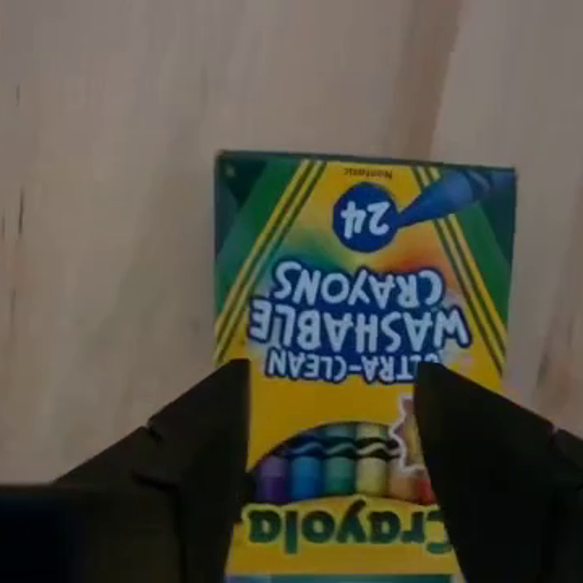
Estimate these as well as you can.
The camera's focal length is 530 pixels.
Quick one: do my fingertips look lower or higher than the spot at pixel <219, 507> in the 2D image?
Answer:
higher
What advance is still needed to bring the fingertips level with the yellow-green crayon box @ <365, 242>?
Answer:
approximately 2.0 cm
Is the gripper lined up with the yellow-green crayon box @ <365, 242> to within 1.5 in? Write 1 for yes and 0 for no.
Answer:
1
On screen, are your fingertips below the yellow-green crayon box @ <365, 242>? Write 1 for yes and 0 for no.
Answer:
1
